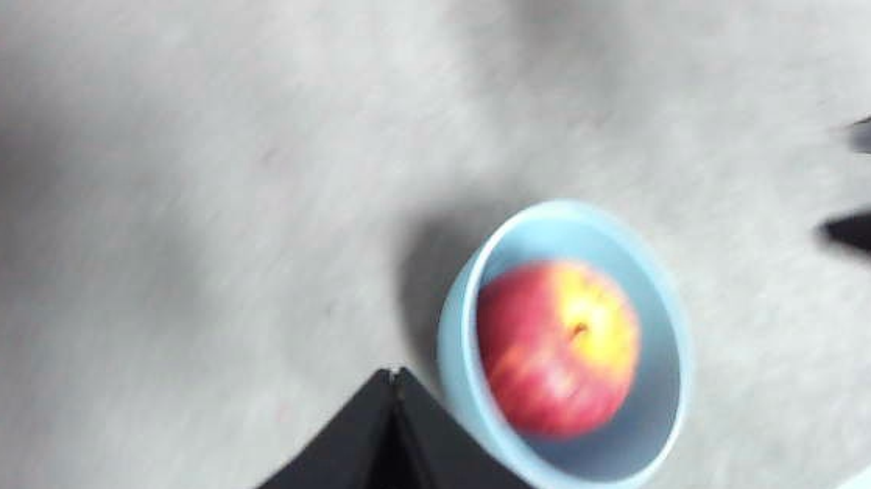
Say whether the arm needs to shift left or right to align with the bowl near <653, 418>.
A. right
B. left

A

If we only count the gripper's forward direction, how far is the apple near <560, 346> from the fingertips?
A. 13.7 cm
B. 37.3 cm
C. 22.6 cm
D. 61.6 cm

A

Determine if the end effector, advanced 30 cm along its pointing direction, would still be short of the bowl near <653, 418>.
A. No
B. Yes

A

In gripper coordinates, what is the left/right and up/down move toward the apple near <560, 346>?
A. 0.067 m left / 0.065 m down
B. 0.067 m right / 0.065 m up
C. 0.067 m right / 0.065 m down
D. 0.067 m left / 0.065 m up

C

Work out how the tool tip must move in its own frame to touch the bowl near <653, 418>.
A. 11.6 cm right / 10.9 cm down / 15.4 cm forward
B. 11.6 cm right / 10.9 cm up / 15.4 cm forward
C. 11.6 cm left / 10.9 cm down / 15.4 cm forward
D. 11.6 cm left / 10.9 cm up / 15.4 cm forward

A

